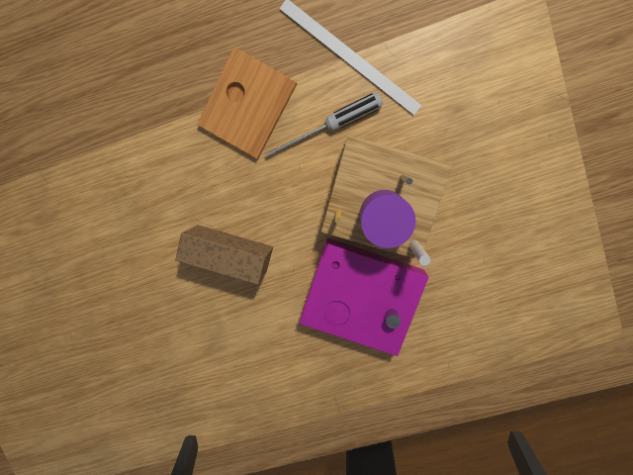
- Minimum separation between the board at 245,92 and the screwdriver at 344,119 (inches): 0.2
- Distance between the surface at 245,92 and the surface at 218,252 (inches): 6.0
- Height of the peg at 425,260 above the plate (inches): 2.2
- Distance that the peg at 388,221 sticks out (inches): 1.7
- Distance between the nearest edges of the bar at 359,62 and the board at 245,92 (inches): 1.7
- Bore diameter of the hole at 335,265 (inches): 0.3
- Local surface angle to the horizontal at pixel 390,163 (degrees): 0
